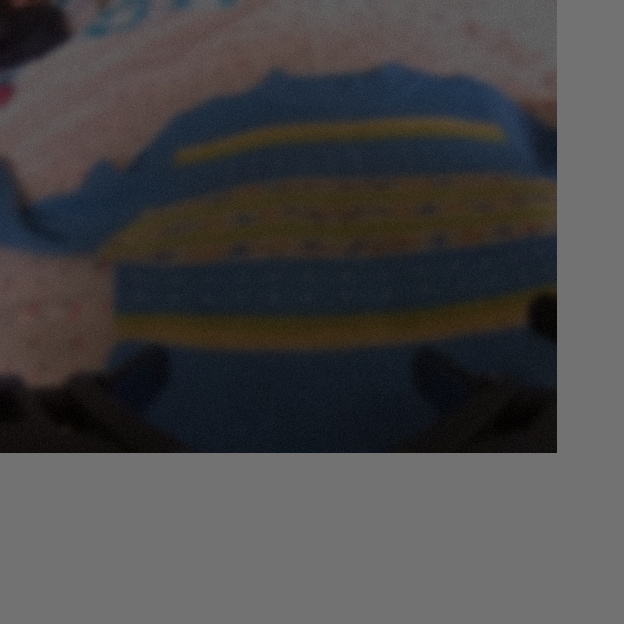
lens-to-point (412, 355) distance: 179 mm.
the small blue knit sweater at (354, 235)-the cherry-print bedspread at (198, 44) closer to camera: The small blue knit sweater.
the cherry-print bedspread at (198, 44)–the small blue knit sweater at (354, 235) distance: 368 mm.
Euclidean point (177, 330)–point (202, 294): 29 mm.
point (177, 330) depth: 215 mm.
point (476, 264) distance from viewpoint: 208 mm.
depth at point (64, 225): 288 mm.
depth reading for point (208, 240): 249 mm.
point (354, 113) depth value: 304 mm.
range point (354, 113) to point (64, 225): 265 mm.
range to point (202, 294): 230 mm.
